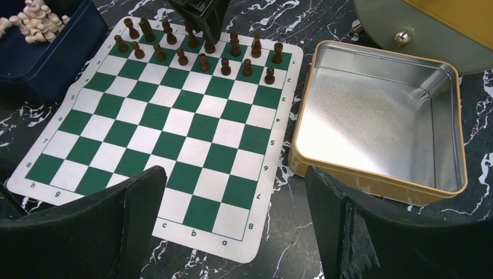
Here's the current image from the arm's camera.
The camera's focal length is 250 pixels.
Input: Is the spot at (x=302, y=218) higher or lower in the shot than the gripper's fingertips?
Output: In the shot, the spot at (x=302, y=218) appears lower than the gripper's fingertips.
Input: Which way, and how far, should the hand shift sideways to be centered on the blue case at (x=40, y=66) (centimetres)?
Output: I'd say 27cm to the left.
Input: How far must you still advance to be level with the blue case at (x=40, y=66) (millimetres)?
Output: 219mm in the pointing direction.
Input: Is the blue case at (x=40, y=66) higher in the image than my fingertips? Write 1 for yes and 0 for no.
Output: 1.
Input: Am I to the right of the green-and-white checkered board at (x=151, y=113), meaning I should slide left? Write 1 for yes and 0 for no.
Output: 1
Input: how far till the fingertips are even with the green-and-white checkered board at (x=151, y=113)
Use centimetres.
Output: Roughly 19cm.
